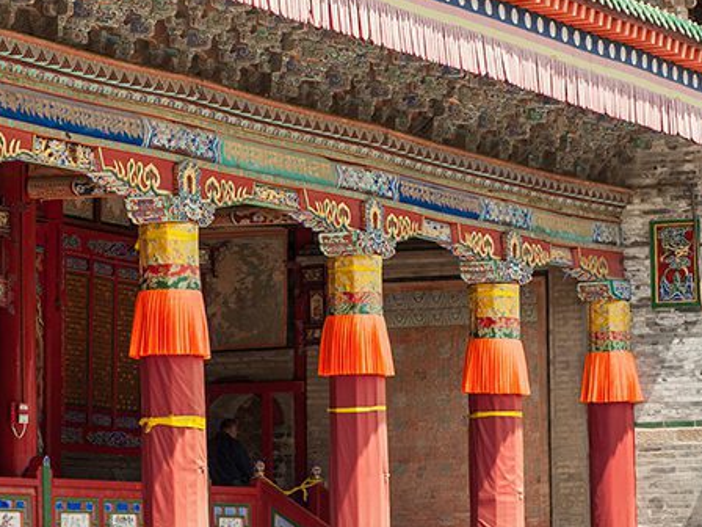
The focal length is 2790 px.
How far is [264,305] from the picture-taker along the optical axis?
23880 millimetres

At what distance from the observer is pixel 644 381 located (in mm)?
22548

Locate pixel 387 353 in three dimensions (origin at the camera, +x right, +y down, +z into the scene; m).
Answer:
(0.25, 0.61, 18.86)

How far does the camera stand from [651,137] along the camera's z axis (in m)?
21.7

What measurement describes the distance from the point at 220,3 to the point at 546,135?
5.19 m

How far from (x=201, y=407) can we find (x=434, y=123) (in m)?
3.56

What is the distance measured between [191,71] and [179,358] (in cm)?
179

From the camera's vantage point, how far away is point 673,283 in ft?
73.6

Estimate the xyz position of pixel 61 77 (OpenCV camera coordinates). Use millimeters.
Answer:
(-1655, -1064, 15943)

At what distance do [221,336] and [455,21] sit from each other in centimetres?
669

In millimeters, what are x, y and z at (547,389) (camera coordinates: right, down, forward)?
(1585, 1018, 22621)

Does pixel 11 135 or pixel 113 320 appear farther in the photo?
pixel 113 320

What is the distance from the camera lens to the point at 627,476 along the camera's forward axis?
21.9m

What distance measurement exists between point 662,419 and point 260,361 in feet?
11.7

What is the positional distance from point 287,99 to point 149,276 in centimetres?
192

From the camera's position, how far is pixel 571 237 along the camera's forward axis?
21.7 metres

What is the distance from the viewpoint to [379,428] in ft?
61.6

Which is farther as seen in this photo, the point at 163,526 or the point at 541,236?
the point at 541,236

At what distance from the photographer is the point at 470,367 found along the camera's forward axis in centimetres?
2035

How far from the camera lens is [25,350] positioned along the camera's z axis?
67.3ft

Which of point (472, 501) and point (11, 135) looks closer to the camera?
point (11, 135)
